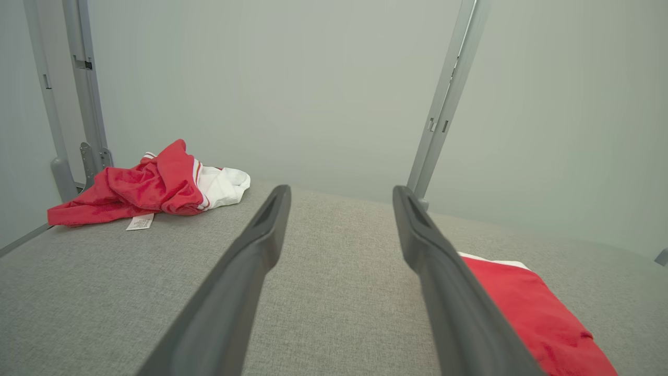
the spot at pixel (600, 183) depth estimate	0.748 m
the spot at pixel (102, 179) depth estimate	0.303 m
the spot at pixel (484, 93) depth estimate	0.663 m
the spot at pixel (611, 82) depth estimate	0.636 m
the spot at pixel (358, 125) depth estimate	0.689 m
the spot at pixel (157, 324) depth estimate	0.207 m
